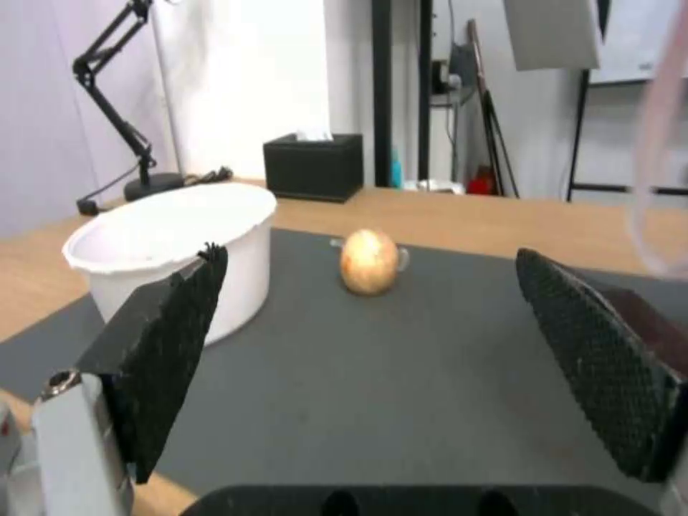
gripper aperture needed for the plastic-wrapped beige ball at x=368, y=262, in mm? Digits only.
77

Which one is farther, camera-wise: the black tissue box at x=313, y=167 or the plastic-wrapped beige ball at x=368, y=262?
black tissue box

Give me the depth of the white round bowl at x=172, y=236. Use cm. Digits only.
50.2

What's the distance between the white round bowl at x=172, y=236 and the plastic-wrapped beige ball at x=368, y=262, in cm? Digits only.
28.9

